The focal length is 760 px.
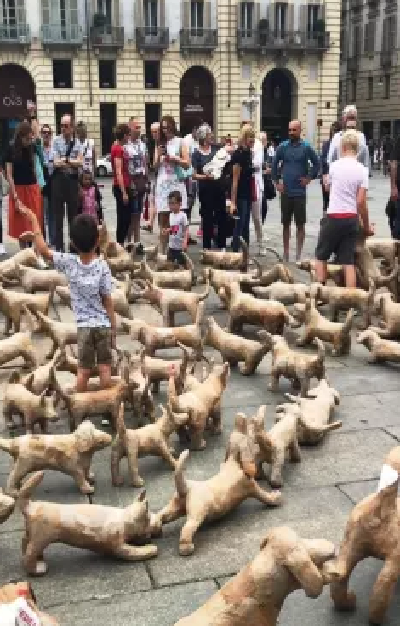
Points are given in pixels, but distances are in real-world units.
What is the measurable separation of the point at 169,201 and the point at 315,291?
311 cm

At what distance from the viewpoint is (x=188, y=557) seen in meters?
3.66

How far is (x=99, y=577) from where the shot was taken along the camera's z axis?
3.50 metres

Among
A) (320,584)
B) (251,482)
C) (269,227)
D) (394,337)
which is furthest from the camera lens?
(269,227)

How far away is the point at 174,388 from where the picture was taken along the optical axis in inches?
194

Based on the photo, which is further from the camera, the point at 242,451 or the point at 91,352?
the point at 91,352

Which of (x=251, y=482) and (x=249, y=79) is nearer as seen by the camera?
(x=251, y=482)

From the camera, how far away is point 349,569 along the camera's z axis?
3176 mm

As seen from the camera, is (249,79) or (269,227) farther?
(249,79)

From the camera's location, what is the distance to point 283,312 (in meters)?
6.86

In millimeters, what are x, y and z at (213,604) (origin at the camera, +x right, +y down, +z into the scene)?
(51, 1072, 2717)

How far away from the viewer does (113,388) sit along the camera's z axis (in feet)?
16.4

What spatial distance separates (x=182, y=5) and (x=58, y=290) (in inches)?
1529

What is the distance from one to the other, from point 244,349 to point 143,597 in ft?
10.5

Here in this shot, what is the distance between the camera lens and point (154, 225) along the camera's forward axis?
1359 centimetres

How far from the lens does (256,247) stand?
12.6 metres

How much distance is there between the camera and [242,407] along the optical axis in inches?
229

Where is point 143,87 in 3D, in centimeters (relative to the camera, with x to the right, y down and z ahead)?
(-313, -1244, 4361)

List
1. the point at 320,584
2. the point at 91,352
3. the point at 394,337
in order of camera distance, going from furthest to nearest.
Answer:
the point at 394,337
the point at 91,352
the point at 320,584

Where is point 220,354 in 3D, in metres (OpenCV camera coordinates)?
(0.19, 0.38, 6.96)

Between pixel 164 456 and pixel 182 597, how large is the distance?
4.46 feet

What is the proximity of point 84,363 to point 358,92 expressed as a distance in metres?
58.8

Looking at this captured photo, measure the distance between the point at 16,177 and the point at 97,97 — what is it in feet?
112
